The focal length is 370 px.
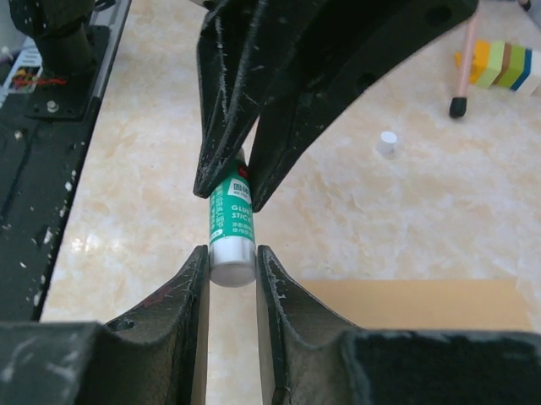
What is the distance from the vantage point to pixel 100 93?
1.547 ft

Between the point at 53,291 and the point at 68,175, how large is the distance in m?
0.135

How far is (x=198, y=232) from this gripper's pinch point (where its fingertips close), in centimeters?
23.2

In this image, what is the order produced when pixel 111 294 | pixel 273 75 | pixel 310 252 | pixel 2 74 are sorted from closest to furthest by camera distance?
1. pixel 273 75
2. pixel 111 294
3. pixel 310 252
4. pixel 2 74

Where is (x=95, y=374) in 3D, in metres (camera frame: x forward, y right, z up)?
(0.033, -0.016, -0.016)

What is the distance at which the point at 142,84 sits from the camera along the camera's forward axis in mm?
487

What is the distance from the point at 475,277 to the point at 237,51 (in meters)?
0.343

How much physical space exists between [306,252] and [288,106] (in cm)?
23.4

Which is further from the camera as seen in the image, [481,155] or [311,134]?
[481,155]

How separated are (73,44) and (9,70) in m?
0.117

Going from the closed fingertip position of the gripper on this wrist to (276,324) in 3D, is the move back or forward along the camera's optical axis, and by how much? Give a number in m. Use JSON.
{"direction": "back", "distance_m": 0.071}

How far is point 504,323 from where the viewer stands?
0.354 meters

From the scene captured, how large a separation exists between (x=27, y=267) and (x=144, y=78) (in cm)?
29.2

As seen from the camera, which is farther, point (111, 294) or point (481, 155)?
point (481, 155)

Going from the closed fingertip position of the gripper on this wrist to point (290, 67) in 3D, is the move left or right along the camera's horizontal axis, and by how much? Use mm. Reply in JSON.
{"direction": "right", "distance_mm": 22}

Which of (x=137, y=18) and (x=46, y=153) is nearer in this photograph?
(x=46, y=153)

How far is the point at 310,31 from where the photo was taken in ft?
0.474

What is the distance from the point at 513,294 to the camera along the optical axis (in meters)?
0.372

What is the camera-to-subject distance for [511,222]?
422 mm

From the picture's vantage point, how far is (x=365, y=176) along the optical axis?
436 millimetres

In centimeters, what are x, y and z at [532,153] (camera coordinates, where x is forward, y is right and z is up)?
(48.8, 33.4, 6.3)

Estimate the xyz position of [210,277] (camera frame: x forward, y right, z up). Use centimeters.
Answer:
(13.2, -2.2, -2.7)

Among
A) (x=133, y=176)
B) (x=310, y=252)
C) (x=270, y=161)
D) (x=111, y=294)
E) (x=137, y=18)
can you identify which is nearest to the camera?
(x=270, y=161)

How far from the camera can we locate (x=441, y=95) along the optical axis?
535 mm

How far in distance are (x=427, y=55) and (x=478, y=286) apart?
381 millimetres

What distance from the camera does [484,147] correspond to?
0.485 m

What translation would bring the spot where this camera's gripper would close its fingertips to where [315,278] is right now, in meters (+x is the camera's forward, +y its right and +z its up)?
(0.211, 0.058, -0.052)
